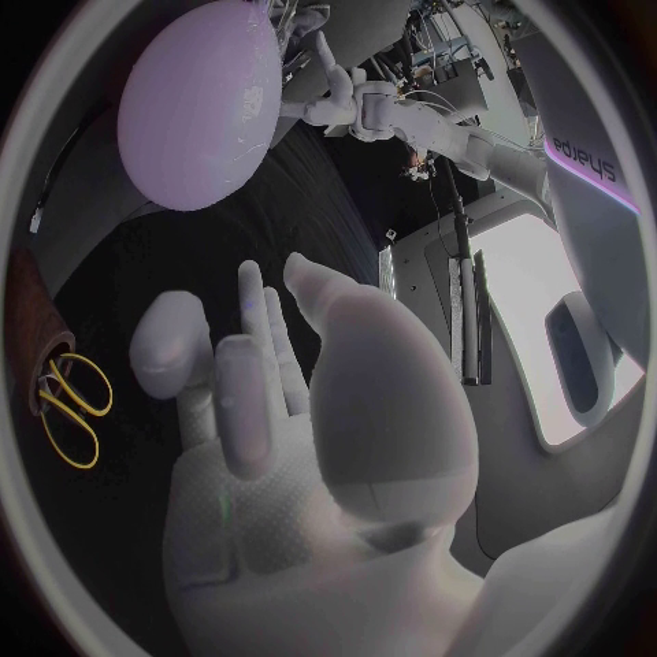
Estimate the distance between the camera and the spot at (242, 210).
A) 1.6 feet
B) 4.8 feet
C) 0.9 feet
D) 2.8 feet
D
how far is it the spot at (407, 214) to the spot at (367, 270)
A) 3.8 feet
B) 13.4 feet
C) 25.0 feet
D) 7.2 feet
A
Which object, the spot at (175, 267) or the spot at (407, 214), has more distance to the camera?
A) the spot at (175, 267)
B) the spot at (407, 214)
B
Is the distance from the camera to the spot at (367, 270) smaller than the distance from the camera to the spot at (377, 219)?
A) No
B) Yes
B
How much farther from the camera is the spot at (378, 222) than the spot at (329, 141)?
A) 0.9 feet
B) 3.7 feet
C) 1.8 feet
C
